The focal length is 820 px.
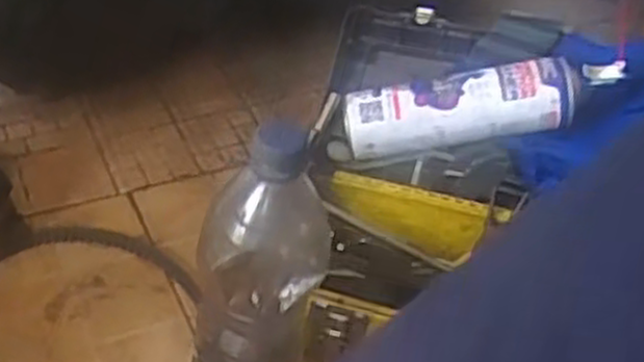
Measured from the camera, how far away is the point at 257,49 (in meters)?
1.04

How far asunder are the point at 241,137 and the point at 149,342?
13.27 inches

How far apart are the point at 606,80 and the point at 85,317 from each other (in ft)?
1.73

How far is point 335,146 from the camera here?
849 millimetres

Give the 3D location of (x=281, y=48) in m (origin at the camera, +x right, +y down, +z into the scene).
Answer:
(-0.054, -0.165, 1.044)

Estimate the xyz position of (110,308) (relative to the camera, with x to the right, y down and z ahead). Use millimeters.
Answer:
(-213, 128, 799)

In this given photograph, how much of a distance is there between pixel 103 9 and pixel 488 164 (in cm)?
47.6

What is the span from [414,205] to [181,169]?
0.991 ft

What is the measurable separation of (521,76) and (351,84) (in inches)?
7.23

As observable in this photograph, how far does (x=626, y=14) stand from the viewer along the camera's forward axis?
1.25 meters

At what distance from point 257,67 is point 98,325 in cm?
41.6

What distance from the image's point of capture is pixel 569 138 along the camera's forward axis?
77.9 centimetres

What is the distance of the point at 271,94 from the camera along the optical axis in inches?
42.50

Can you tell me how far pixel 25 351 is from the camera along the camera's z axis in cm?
74.0

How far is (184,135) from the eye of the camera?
1.02 m

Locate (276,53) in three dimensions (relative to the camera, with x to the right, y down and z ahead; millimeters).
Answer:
(-61, -159, 1048)

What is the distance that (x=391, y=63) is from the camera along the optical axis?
2.881 ft

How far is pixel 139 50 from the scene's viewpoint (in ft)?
3.28
